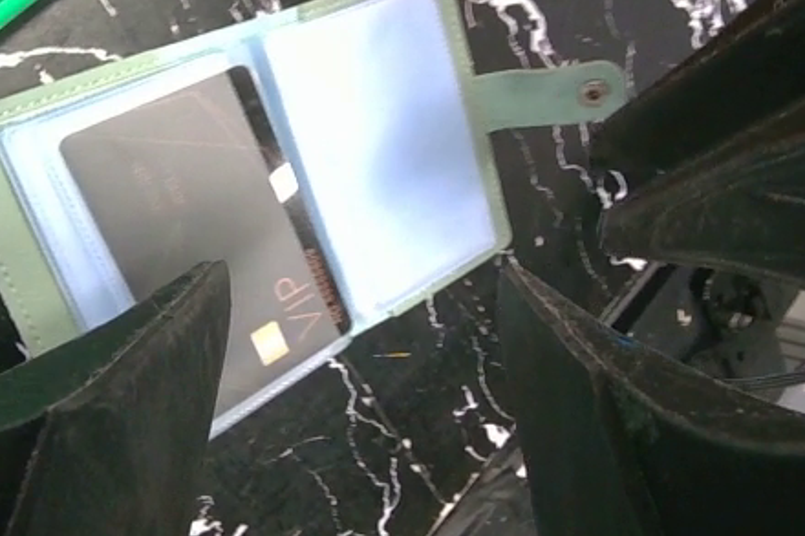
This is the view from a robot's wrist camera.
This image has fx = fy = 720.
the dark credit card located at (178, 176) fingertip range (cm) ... 6.6
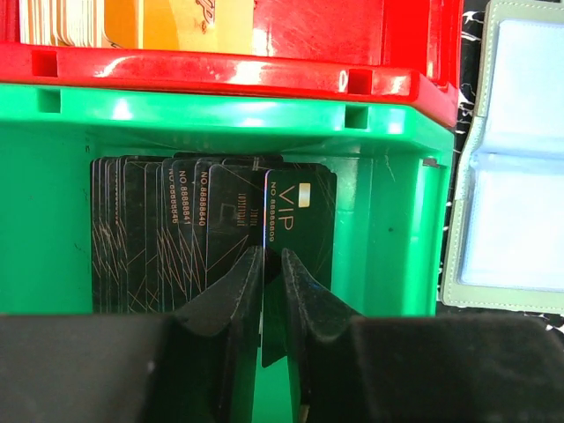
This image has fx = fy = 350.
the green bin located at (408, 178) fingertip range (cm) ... 6.6
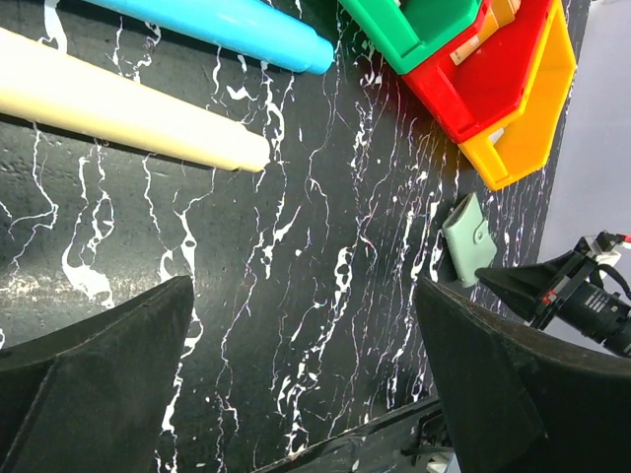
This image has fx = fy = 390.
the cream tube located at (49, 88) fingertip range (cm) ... 14.0
